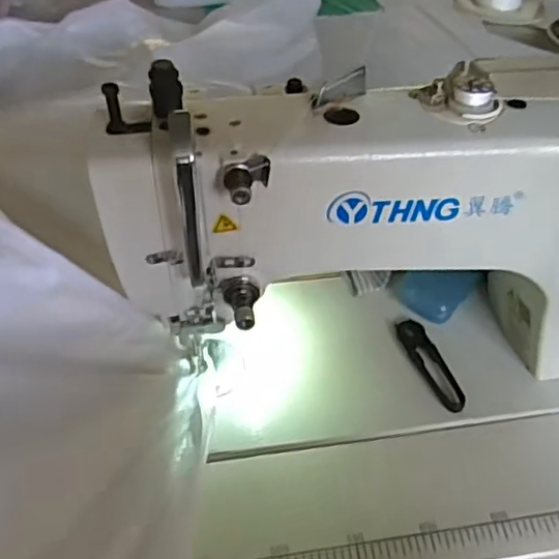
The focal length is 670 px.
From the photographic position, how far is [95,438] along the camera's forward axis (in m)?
0.482

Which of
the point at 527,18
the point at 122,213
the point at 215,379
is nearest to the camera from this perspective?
the point at 122,213

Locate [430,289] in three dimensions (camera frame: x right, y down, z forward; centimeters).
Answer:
(13.1, 0.8, 57.8)

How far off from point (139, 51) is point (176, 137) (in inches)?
60.01

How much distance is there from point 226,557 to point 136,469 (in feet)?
0.284

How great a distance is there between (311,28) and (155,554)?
1.685 meters

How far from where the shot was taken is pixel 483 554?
1.487ft

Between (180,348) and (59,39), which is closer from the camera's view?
(180,348)

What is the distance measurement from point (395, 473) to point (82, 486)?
0.702 ft

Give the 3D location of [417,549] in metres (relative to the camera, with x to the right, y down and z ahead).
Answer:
(0.094, 0.182, 0.452)

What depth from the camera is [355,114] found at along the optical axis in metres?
0.413

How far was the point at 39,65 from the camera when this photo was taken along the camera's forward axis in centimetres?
210.0

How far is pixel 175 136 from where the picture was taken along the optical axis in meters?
0.361

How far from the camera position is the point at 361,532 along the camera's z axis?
0.456m

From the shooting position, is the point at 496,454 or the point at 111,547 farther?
the point at 496,454

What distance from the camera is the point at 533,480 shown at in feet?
1.581

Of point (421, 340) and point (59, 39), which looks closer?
point (421, 340)

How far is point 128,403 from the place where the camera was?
512mm

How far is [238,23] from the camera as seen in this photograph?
169.1cm

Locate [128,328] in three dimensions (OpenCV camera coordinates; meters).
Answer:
(-0.128, 0.042, 0.586)

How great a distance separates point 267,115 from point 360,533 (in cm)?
28.3

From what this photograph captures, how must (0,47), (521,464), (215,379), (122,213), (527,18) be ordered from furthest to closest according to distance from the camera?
(0,47)
(527,18)
(215,379)
(521,464)
(122,213)

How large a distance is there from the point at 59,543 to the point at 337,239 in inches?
10.01
